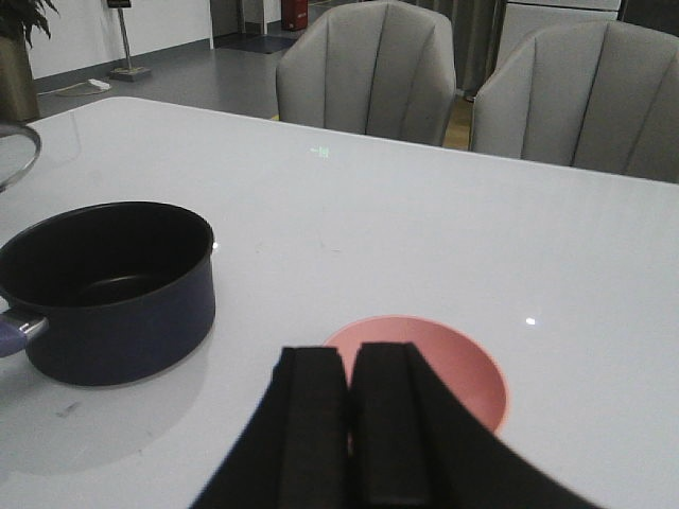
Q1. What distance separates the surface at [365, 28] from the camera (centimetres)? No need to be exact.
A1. Roughly 128 centimetres.

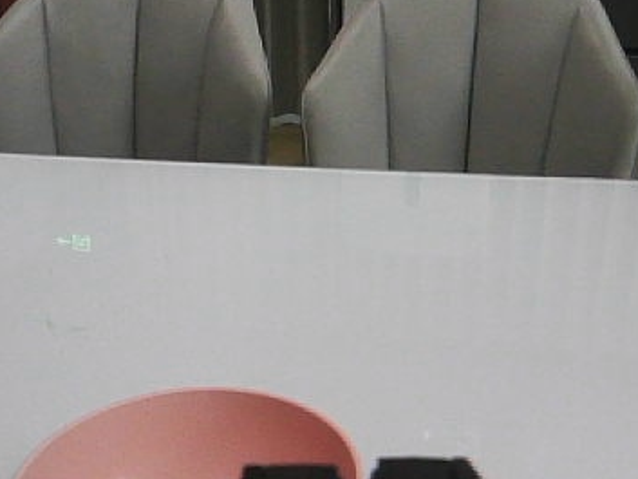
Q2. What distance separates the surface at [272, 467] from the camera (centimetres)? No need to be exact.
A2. Roughly 11 centimetres.

